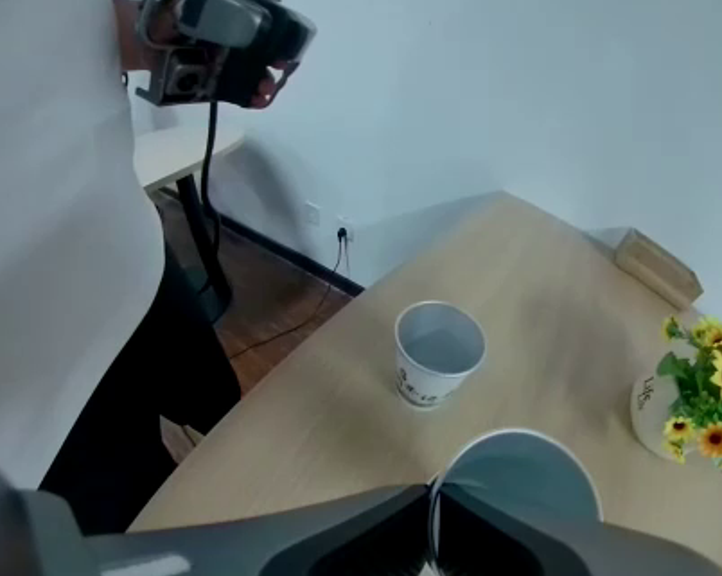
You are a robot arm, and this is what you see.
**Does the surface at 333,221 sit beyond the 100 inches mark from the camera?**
No.

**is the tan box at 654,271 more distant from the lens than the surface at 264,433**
Yes.

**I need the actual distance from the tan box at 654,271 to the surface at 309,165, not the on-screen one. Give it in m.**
1.280 metres or so.

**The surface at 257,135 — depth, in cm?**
Somewhere near 133.9 centimetres.

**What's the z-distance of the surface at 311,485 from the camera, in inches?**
7.3 inches or so.

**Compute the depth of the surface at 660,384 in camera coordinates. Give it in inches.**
7.1 inches from the camera.

